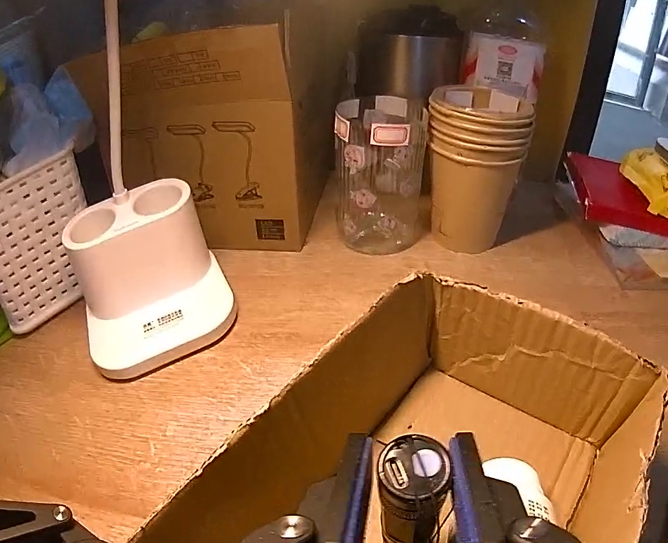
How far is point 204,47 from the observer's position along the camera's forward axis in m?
0.22

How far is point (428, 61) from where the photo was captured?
0.31m

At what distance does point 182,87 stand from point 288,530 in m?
0.26

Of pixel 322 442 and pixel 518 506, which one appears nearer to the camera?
pixel 518 506

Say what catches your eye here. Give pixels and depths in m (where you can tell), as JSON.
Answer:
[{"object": "glass jar", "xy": [377, 175]}, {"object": "open cardboard box", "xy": [556, 336], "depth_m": 0.168}, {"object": "white basket", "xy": [24, 231]}, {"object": "black flashlight", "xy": [412, 490], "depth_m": 0.094}, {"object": "lamp carton", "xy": [220, 134], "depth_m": 0.273}]

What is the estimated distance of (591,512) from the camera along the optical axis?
5.23 inches

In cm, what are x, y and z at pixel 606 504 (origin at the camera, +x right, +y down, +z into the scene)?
(10.2, 8.8, 12.3)

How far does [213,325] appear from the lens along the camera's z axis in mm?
254

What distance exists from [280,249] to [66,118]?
196mm

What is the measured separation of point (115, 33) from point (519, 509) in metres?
0.26

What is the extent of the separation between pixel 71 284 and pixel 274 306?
0.541ft

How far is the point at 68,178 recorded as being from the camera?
0.835ft

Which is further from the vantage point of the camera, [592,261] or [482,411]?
[592,261]

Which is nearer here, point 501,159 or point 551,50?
point 501,159

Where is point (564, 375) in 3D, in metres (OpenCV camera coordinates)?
(0.104, 0.046, 0.172)

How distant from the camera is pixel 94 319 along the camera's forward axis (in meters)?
0.26

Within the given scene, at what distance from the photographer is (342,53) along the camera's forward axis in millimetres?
340

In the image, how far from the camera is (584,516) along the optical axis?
0.14 m
